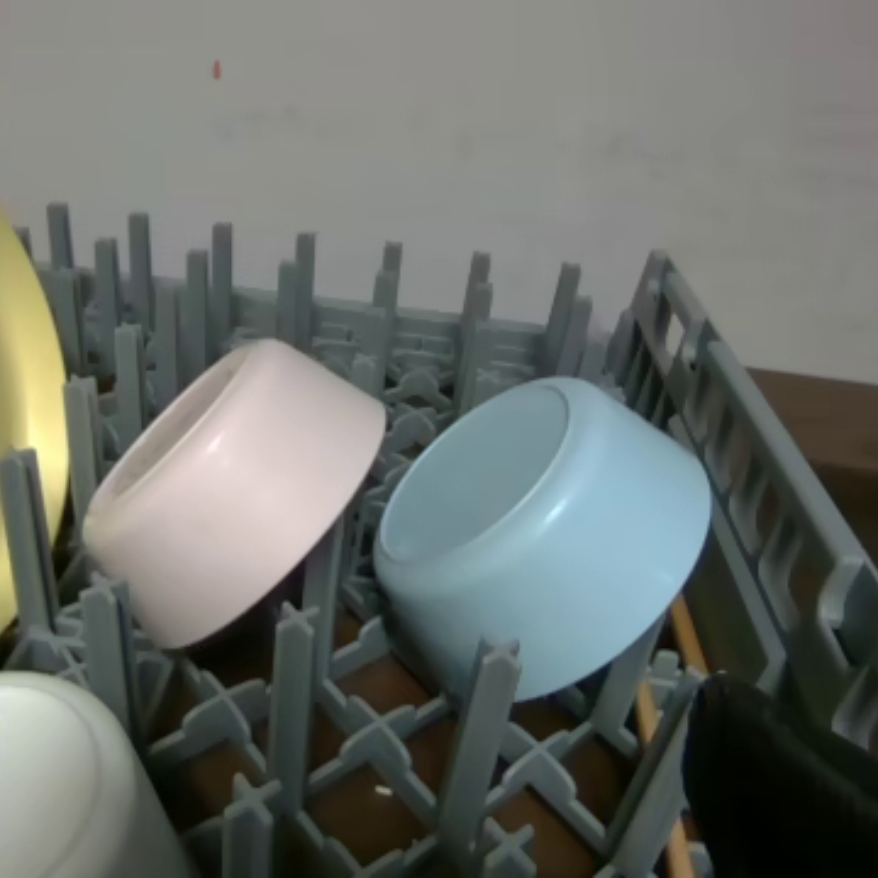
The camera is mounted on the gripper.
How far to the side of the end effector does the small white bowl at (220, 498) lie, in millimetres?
Left 31 mm.
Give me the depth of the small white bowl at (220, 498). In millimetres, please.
Roughly 237 mm.
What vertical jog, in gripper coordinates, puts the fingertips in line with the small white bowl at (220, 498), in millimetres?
Down 48 mm.
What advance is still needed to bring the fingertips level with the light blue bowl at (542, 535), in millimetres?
Roughly 121 mm.
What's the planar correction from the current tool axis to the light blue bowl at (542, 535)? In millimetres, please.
Right 62 mm, down 52 mm.
